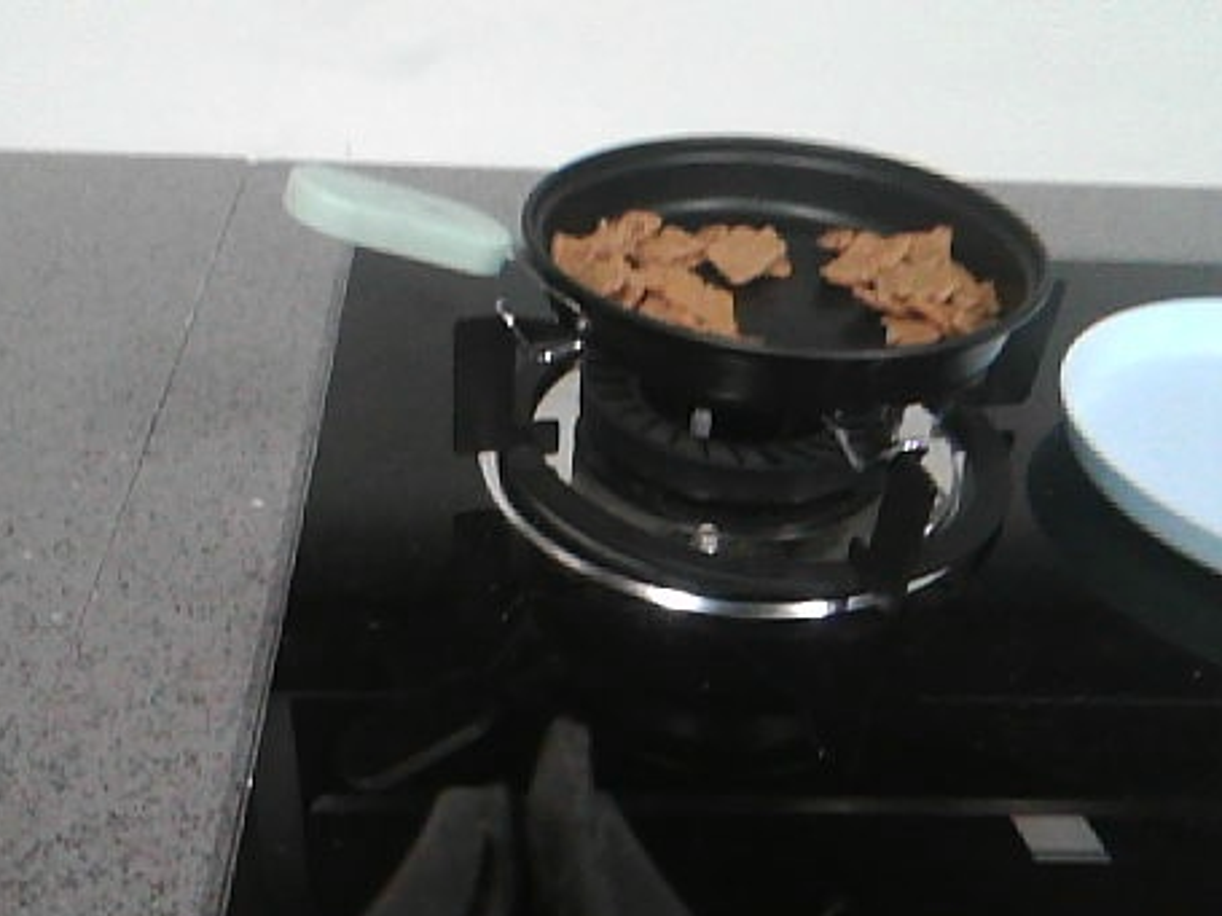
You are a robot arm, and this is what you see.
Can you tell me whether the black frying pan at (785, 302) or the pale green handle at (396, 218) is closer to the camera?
Between the black frying pan at (785, 302) and the pale green handle at (396, 218), the one that comes first in depth is the pale green handle.
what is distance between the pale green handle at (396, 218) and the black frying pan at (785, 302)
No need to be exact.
The straight-line distance between the pale green handle at (396, 218) and the black frying pan at (785, 302) is 14 cm.
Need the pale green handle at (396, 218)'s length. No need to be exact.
Measured along its longest side, the pale green handle at (396, 218) is about 6 cm.
